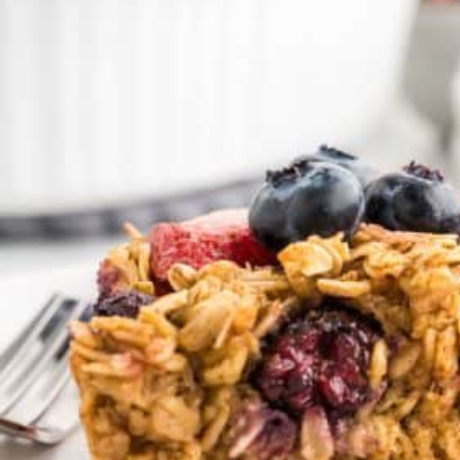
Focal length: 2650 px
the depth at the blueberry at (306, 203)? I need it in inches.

14.4 inches

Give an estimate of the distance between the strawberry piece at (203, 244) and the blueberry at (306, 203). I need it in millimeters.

21 millimeters

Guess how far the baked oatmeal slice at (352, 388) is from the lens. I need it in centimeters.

36.0 centimeters

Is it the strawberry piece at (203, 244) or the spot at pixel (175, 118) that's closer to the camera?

the strawberry piece at (203, 244)

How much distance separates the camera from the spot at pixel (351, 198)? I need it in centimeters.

36.9 centimeters

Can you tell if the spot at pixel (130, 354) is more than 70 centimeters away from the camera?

no

